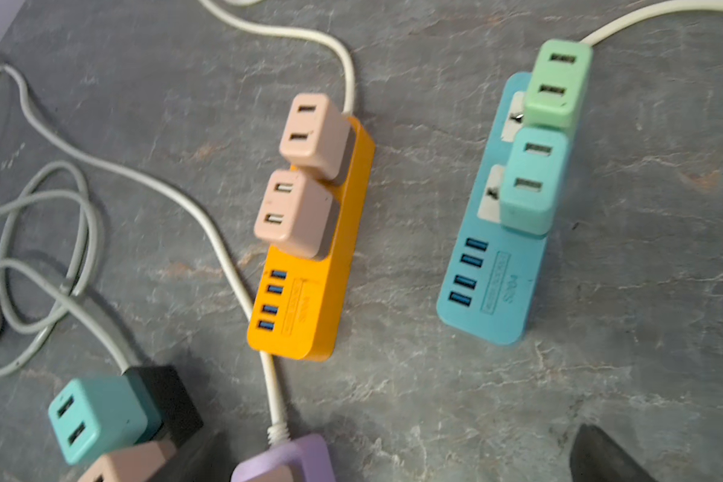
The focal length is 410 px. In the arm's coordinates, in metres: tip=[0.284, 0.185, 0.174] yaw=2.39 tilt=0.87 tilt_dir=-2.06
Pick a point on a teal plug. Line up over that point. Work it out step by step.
Teal plug: at (539, 157)
Spot straight below the gripper: (474, 409)
Offset right in the image: about 0.048 m
Offset up in the image: about 0.108 m
Image right, in the arm's axes = (cos(yaw), sin(yaw)) = (cos(2.39), sin(2.39)) = (-0.731, 0.683)
Image up, in the arm's axes = (-sin(yaw), cos(yaw)) = (-0.683, -0.731)
Move = offset right * image right + offset up * image up = 0.048 * (-0.731, 0.683) + 0.108 * (-0.683, -0.731) = (-0.109, -0.046) m
New position = tip + move = (0.284, 0.185) + (-0.109, -0.046) = (0.175, 0.139) m
Length of the move = sqrt((-0.109)^2 + (-0.046)^2) = 0.118 m
Lined up to begin with (within 0.02 m)? 0.118 >= 0.02, so no
